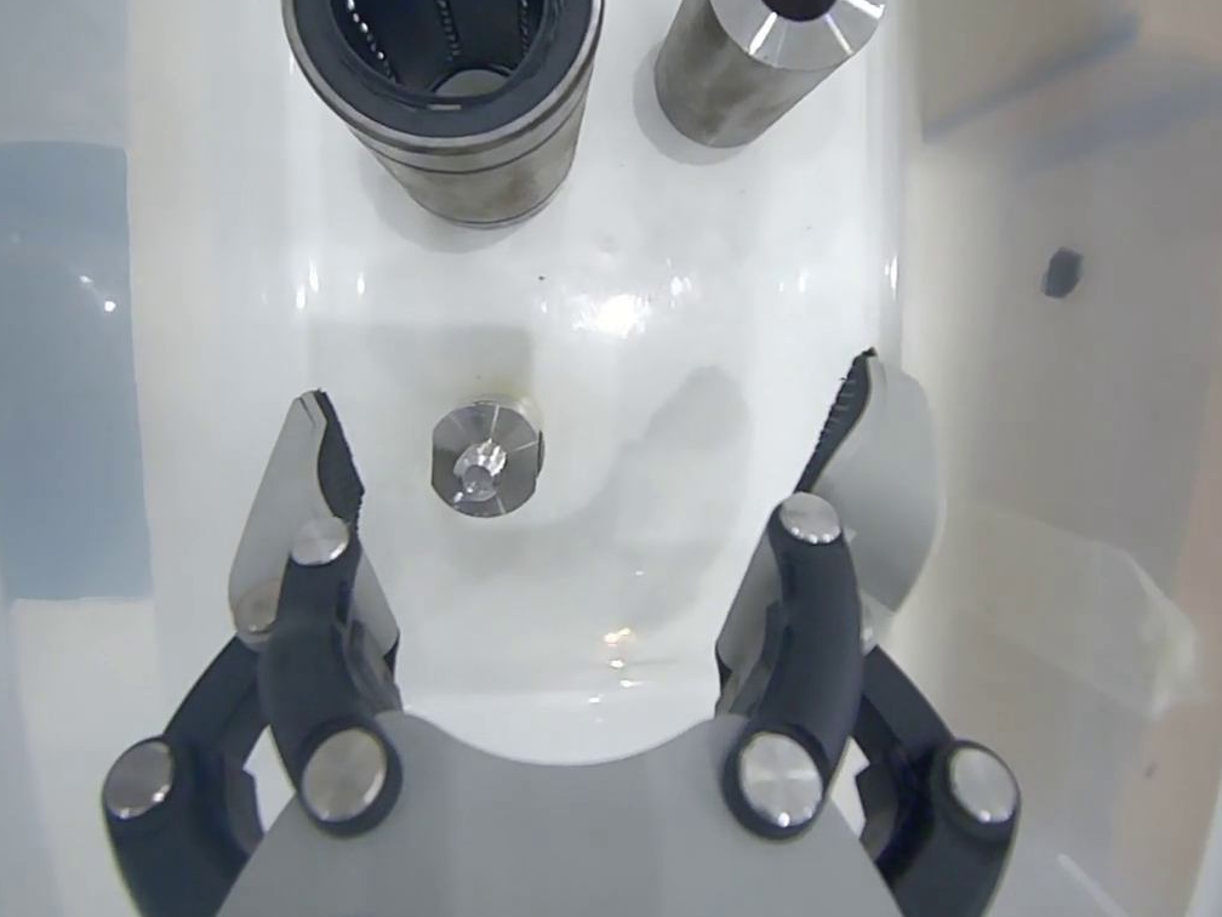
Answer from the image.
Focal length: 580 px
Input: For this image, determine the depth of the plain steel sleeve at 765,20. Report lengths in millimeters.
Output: Somewhere near 112 mm.
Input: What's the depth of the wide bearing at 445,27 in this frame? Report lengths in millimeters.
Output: It's 131 mm away.
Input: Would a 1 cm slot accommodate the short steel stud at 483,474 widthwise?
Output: no
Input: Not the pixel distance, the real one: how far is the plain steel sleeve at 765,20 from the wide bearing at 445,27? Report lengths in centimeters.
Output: ~7.1 cm
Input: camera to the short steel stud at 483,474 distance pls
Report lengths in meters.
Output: Somewhere near 0.119 m.
